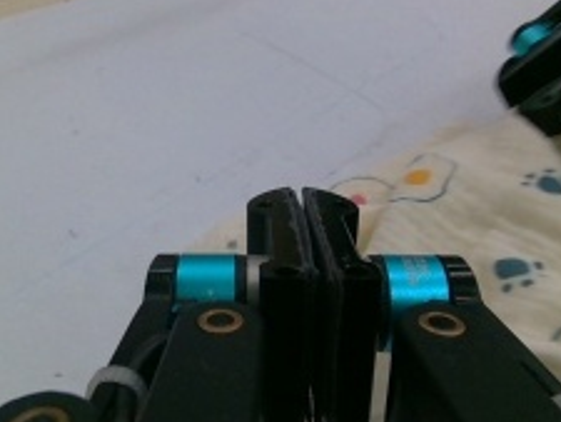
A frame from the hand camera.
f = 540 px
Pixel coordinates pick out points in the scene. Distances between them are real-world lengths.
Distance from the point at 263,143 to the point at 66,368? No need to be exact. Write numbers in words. One hundred fifty-four millimetres
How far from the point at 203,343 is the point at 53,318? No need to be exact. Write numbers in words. One hundred fifty-three millimetres
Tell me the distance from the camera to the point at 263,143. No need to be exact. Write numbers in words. Two hundred ninety millimetres
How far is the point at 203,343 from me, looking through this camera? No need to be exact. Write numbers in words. Sixty-seven millimetres
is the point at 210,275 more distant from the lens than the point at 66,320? No
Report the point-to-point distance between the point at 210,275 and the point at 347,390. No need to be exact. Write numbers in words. Twenty-seven millimetres
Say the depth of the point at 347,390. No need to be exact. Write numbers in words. Eighty-one millimetres
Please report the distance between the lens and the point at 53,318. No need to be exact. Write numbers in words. One hundred ninety-eight millimetres
